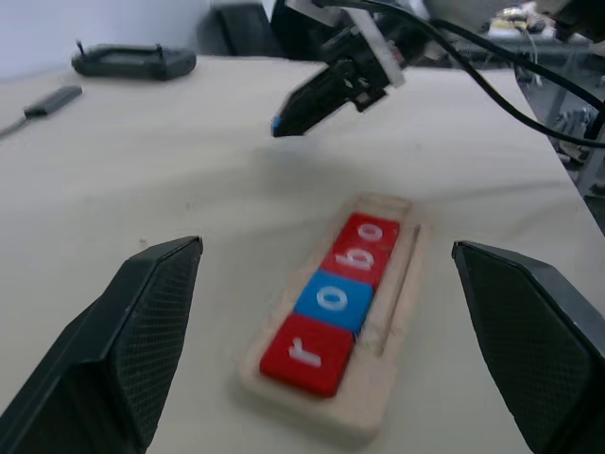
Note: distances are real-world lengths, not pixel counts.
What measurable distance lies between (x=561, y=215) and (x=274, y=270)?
21.4 cm

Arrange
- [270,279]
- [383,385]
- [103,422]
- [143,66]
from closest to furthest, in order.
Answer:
[103,422], [383,385], [270,279], [143,66]

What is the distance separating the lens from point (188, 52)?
0.608 metres

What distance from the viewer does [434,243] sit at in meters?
0.248

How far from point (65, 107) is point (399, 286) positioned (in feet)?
1.736

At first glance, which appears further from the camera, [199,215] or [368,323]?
[199,215]

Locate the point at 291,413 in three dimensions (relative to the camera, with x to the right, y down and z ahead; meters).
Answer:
(-0.004, 0.076, 0.154)

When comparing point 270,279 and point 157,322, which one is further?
point 270,279

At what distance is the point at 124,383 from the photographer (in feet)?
0.203

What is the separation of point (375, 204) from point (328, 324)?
0.387 feet

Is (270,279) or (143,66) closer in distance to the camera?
(270,279)

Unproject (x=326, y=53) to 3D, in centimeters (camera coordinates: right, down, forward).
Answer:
(1.8, -13.4, 28.2)

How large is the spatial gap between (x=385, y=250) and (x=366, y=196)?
0.069 meters

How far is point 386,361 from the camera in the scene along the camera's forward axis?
15.8 centimetres

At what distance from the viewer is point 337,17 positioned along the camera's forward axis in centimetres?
26.9

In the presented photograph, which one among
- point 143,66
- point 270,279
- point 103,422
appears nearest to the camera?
point 103,422

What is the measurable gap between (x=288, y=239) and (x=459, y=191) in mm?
148

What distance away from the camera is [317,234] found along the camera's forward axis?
25.8 cm

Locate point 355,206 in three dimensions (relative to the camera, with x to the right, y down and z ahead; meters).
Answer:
(0.036, -0.016, 0.257)

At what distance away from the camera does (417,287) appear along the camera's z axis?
200mm

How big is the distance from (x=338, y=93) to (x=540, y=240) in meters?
0.176

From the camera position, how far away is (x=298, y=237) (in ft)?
0.832

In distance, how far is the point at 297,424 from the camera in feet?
0.493
